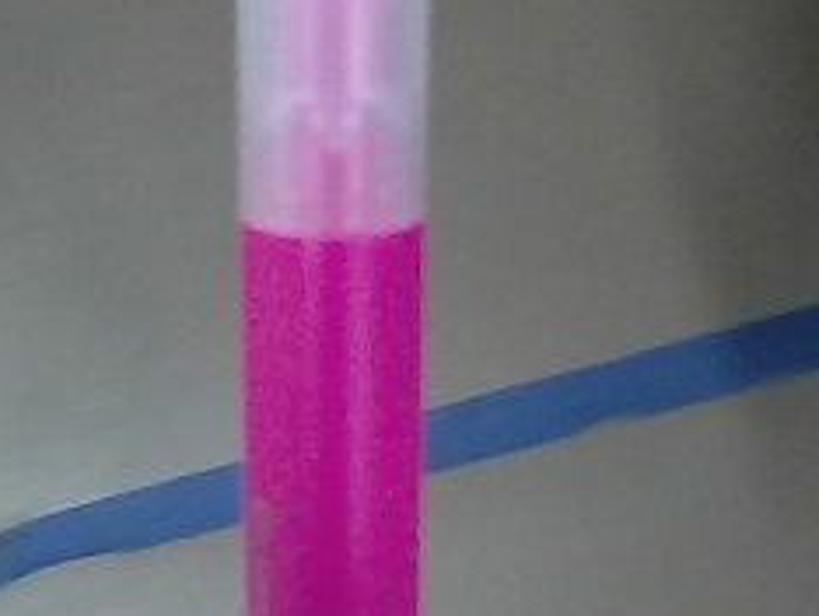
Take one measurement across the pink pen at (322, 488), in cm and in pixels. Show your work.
Actual size ≈ 1.4 cm
Edge pixels: (246, 488), (418, 488)
Size in the image = 418 - 246 = 172 px
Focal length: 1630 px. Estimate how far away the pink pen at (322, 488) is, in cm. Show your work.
Depth = focal length * actual size / size in the image = 1630 * 1.4 / 172 = 13.3 cm
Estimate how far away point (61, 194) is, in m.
0.254
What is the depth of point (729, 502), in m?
0.243
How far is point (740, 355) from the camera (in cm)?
23.8
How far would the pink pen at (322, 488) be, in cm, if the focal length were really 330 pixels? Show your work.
Depth = focal length * actual size / size in the image = 330 * 1.4 / 172 = 2.7 cm
